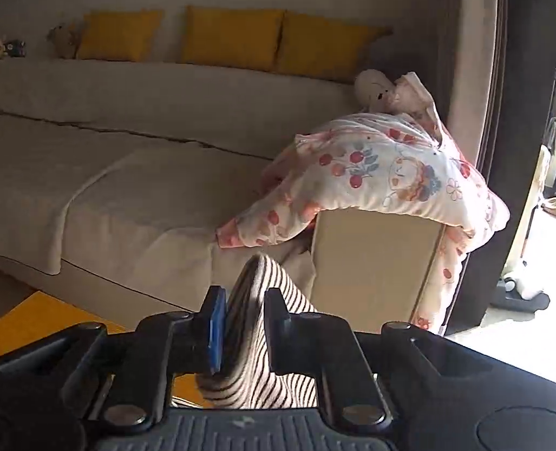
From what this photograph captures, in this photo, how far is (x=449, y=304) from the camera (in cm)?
81.6

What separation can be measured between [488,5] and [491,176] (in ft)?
1.58

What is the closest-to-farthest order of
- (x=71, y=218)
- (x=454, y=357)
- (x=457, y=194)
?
(x=454, y=357) → (x=457, y=194) → (x=71, y=218)

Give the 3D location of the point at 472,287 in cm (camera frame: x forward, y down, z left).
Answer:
(126.4, 21.9, -66.8)

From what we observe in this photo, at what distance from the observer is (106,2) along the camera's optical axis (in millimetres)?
1523

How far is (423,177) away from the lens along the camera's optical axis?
649 mm

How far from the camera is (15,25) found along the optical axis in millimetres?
1681

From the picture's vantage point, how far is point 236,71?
1376mm

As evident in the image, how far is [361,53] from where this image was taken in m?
1.26

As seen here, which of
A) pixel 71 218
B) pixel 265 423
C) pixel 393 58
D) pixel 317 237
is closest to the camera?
pixel 265 423

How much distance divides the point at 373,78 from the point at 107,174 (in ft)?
2.67

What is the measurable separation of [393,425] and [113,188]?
3.320 feet

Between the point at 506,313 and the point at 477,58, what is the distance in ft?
3.59

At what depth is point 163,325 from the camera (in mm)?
93

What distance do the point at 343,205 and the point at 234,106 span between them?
85.9 centimetres

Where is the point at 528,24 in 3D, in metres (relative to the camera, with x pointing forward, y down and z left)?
(0.864, -0.540, -0.712)

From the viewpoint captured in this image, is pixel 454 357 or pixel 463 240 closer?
pixel 454 357

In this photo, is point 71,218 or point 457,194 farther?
point 71,218

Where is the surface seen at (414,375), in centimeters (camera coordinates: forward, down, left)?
(7.2, 2.9, -2.7)

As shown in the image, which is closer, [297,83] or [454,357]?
[454,357]

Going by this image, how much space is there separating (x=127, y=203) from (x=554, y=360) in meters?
1.56

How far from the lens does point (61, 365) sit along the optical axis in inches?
2.66

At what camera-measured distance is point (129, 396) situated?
0.06 m
